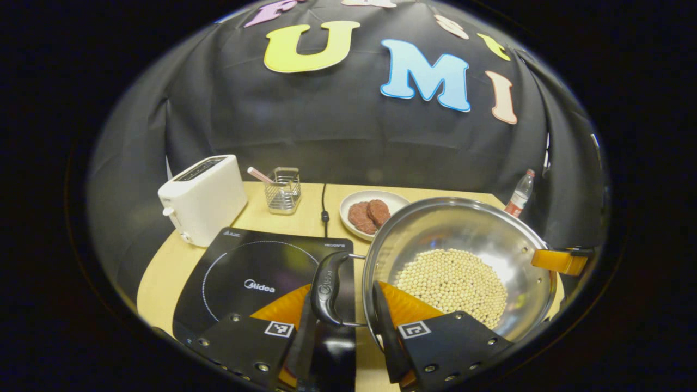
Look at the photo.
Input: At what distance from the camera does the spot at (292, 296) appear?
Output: about 10.6 cm
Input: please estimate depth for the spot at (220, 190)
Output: about 34.2 cm
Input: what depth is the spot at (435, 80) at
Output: about 42.3 cm
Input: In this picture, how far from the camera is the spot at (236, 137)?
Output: about 52.3 cm
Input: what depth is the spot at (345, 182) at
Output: about 67.0 cm
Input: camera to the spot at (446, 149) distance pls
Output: about 58.7 cm
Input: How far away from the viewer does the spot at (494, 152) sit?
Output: about 57.6 cm
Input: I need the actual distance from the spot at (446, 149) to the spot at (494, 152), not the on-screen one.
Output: about 29.4 cm
